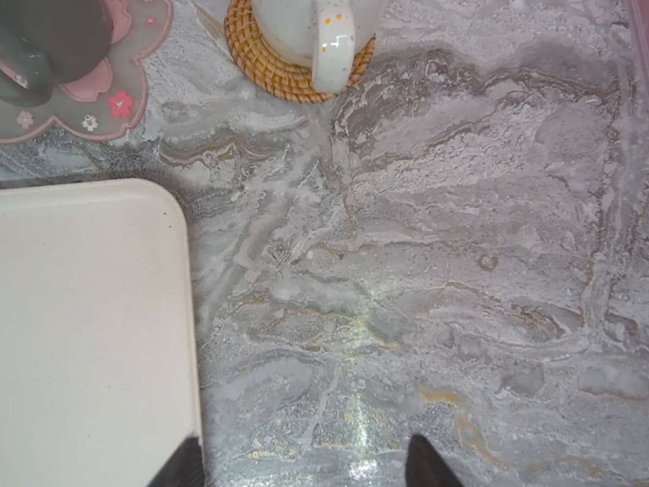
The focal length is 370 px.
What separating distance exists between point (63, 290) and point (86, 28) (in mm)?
153

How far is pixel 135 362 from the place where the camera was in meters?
0.228

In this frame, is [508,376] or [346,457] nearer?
[346,457]

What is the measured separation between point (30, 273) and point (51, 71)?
4.63 inches

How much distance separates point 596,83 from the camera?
0.298m

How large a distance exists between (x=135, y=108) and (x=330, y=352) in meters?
0.203

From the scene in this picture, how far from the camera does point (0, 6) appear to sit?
0.174m

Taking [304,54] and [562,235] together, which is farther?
[562,235]

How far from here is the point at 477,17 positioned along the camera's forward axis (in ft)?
0.958

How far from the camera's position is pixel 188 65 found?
10.18 inches

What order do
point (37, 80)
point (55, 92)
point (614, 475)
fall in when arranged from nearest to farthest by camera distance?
point (37, 80)
point (55, 92)
point (614, 475)

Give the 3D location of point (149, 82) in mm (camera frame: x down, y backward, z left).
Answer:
(-105, -254, 123)

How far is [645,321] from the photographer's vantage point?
0.917ft

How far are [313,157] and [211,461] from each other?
0.647 feet

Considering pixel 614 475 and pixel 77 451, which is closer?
pixel 77 451

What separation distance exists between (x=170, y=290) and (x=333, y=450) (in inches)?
5.60

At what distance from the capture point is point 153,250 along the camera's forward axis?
23.8cm

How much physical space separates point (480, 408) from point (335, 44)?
0.750 feet

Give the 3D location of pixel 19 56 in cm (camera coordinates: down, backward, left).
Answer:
(-10.1, -20.6, 17.7)

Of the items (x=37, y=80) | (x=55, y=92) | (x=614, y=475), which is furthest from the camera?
(x=614, y=475)

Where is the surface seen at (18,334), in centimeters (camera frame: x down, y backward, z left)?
(5.3, -22.1, 19.1)

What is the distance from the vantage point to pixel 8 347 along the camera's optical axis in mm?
220

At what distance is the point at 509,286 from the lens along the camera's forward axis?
0.270m
